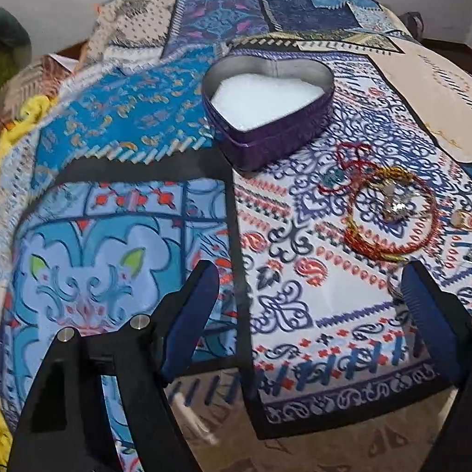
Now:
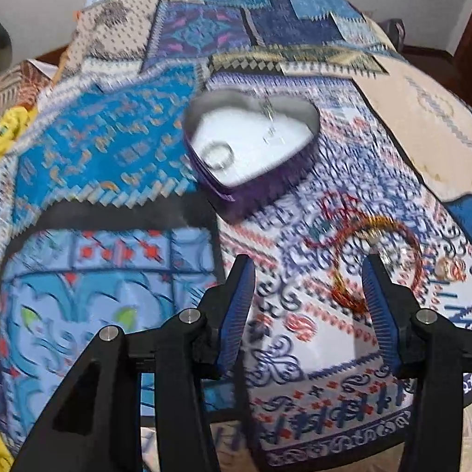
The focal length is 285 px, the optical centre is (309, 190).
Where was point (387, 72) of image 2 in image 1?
[402, 51]
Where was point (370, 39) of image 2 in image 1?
[387, 26]
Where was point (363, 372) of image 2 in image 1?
[377, 321]
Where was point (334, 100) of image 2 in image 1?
[350, 72]
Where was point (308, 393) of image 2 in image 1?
[316, 340]
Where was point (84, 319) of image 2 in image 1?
[91, 264]
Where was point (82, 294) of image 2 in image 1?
[92, 239]
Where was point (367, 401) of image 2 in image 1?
[381, 350]
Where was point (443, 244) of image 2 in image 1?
[459, 198]
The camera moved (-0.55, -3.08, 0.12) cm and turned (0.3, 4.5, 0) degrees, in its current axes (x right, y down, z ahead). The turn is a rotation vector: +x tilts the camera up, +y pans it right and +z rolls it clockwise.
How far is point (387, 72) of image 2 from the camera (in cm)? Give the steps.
Same point in image 1: (402, 51)
Lens distortion: too large to triangulate
Estimated depth ~ 37.3 cm
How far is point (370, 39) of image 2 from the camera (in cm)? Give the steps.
Same point in image 1: (387, 26)
Lens distortion: too large to triangulate
Estimated depth ~ 58.0 cm
